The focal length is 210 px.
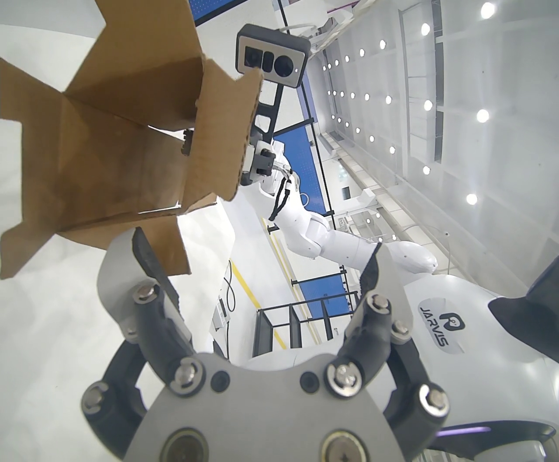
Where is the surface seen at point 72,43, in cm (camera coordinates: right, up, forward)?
(-30.8, 30.2, 28.7)

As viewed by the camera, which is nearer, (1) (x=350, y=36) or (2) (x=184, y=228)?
(2) (x=184, y=228)

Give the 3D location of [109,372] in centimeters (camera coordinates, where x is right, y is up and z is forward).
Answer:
(-5.5, -4.8, 6.9)

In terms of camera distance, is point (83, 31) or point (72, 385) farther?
point (83, 31)

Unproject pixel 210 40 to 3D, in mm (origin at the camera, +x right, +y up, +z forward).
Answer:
(-660, 2279, 2319)

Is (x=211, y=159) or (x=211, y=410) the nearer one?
(x=211, y=410)

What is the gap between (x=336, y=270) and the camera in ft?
12.51

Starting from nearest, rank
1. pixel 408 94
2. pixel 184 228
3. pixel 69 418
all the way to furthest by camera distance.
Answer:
pixel 69 418, pixel 184 228, pixel 408 94

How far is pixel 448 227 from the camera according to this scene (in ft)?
13.43

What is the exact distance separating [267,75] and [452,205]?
519.9cm

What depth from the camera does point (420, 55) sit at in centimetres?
342.4

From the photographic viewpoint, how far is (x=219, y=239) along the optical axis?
673 millimetres

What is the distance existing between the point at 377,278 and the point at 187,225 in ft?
1.59

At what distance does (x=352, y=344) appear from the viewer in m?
0.07

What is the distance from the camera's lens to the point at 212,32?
2.28m

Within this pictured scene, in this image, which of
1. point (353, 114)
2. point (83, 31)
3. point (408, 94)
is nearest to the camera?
point (83, 31)

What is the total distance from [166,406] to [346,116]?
7.52 meters

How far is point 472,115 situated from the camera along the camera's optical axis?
2943 mm

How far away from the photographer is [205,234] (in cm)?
58.7

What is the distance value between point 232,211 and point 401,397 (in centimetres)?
247.5

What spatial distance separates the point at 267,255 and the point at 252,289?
0.99 meters

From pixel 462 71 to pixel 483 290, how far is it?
4346 mm

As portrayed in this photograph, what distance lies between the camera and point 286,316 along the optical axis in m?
2.98
